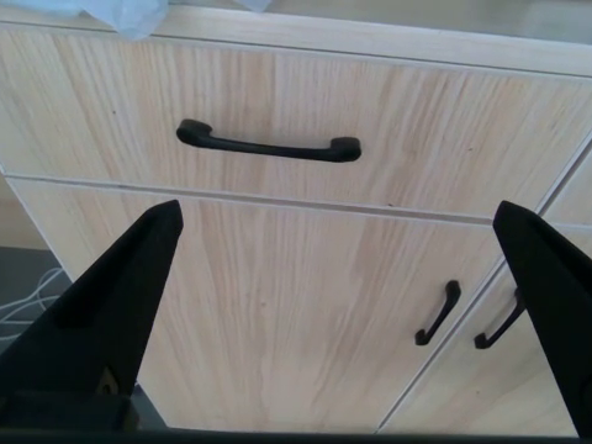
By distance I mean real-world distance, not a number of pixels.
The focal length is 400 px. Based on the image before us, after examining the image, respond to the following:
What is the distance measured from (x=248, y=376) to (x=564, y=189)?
1.610ft

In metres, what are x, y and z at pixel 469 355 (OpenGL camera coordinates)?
(0.213, -0.165, -0.486)

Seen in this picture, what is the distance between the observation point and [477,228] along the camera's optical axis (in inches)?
12.46

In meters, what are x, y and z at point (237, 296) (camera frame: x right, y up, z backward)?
(-0.060, -0.079, -0.428)

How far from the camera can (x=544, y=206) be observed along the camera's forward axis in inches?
11.57

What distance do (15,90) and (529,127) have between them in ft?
1.055

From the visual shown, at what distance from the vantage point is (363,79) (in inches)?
9.14

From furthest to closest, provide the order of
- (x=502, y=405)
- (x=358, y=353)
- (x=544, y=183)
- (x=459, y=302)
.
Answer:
(x=502, y=405) > (x=358, y=353) > (x=459, y=302) > (x=544, y=183)

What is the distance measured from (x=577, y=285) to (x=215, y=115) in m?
0.222

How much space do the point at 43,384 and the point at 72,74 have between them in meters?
0.235

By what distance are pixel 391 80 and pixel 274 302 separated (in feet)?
0.893

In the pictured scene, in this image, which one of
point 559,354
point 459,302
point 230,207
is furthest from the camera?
point 459,302

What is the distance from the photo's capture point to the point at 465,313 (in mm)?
412

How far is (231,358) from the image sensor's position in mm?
559

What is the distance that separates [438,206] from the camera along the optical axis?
11.88 inches

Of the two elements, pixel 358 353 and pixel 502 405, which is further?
pixel 502 405

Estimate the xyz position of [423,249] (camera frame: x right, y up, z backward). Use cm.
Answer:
(10.9, -2.4, -34.1)

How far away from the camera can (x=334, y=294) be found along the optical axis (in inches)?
16.03

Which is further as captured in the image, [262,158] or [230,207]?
[230,207]

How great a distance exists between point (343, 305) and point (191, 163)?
21.9 centimetres

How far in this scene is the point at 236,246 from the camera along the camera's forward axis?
0.362 m

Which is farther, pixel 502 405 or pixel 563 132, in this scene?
pixel 502 405

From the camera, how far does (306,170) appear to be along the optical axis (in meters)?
0.287
